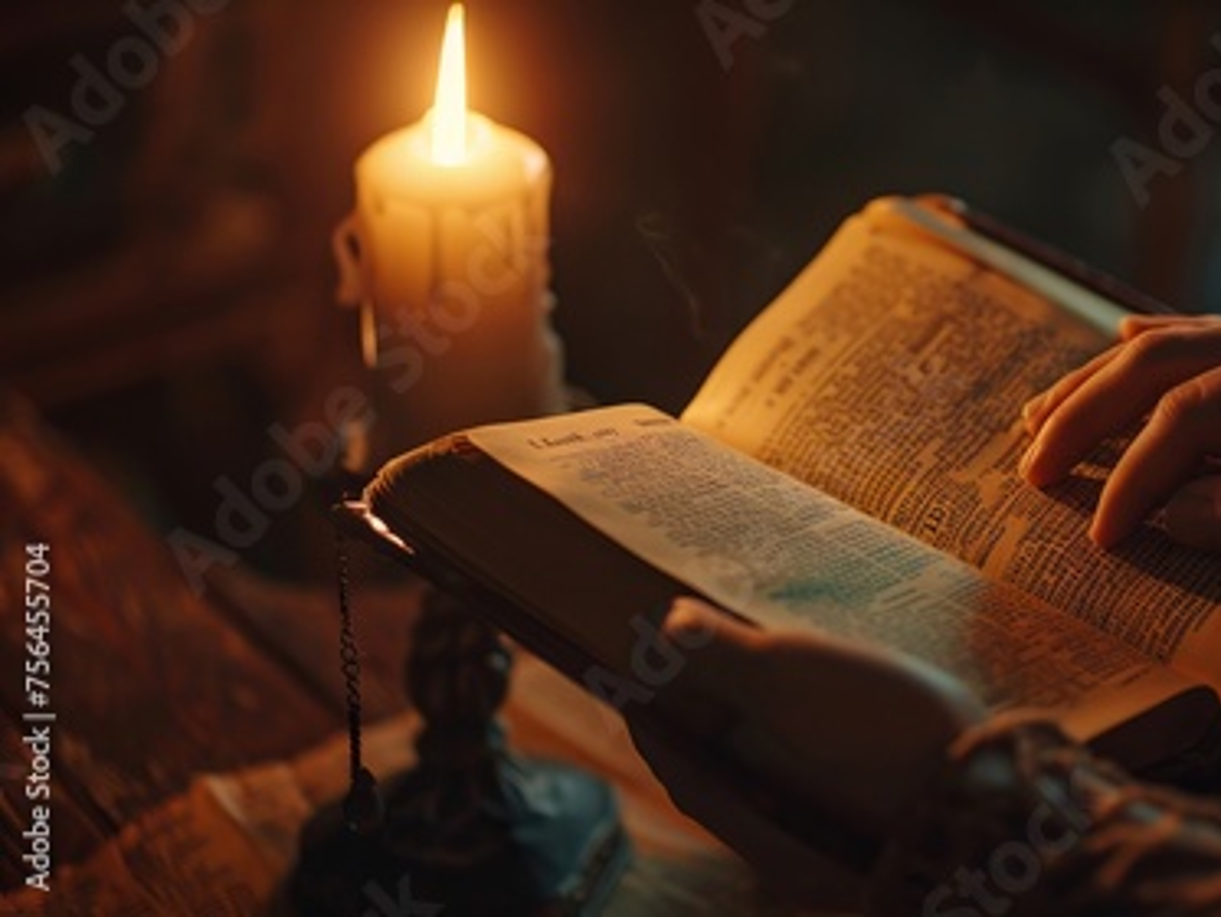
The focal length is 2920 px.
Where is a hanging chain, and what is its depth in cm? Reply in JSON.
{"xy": [355, 705], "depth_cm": 69.5}
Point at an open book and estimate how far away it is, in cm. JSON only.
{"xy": [882, 512], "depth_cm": 72.0}
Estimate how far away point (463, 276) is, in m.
0.79
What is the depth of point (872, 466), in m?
0.73
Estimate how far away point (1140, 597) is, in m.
0.68
